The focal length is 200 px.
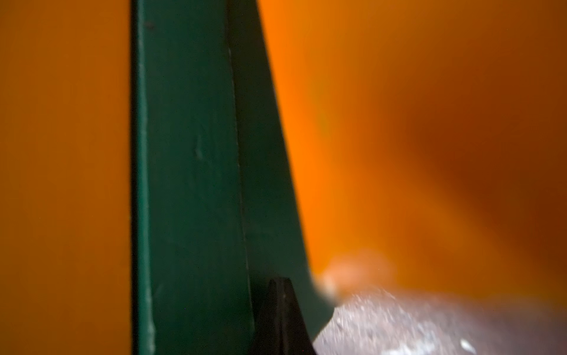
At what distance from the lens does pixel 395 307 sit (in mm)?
119

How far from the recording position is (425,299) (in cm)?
11.0

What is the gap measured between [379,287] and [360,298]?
0.015m

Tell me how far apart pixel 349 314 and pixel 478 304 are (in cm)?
7.0

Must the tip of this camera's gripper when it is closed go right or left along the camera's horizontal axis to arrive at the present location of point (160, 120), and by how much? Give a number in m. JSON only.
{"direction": "left", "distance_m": 0.045}

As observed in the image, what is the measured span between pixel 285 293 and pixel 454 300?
9.2cm

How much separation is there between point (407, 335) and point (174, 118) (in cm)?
16.2

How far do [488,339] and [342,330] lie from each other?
0.077m

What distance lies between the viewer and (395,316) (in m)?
0.119

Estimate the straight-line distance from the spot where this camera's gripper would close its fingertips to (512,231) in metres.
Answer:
0.112

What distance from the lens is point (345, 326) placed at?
0.138 meters

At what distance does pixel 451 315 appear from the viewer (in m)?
0.103

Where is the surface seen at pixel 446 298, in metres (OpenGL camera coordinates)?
(0.088, -0.061, -0.105)

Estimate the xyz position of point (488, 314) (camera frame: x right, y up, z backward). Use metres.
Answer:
(0.100, -0.062, -0.095)

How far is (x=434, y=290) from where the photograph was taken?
10.8 cm

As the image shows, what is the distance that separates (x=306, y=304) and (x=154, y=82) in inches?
5.52

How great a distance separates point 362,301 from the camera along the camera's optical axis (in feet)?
0.431

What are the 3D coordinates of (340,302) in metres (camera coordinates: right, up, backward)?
(0.044, -0.084, -0.141)

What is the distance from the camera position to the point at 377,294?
4.96 inches

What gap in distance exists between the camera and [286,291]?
83 mm
